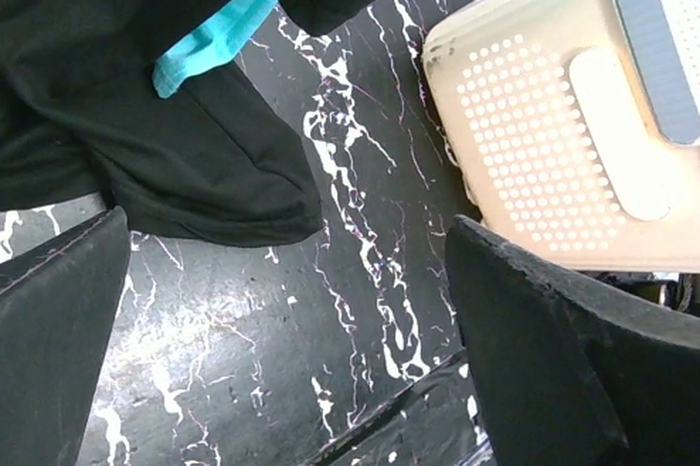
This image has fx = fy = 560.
How far does the cream perforated basket at (x=591, y=85) sit to either side of the jaws? Answer in centimetres. Just the number. Use signs: + is left.
-19.2
Question for the scene: gripper goes 42 cm ahead in its facing direction — is the cream perforated basket at (x=591, y=85) still beyond it? (yes/no)
No.
Please estimate how far the turquoise cloth at (x=217, y=41) lies ahead of the gripper tips along its pointing axis. Answer in centimetres. Just the number.
17.6
If the jaws kept going straight ahead, would they pass within 5 cm of the turquoise cloth at (x=217, y=41)? (yes/no)
No.
